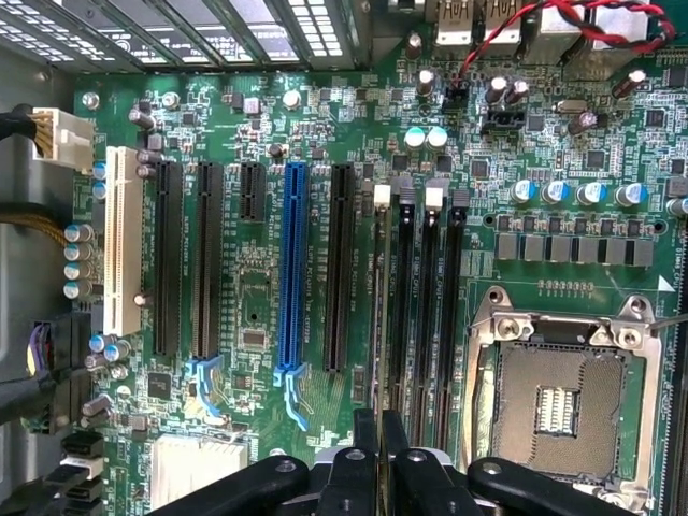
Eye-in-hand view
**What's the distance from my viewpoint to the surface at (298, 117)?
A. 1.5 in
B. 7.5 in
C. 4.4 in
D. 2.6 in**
B

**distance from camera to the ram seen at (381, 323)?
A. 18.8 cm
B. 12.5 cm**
A

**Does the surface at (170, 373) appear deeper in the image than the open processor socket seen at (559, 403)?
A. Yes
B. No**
A

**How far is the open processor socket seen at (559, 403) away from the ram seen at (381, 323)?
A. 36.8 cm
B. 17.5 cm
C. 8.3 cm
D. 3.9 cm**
C

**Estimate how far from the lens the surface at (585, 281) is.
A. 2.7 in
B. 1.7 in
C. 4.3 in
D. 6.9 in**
D

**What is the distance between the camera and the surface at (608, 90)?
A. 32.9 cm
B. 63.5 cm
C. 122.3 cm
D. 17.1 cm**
D

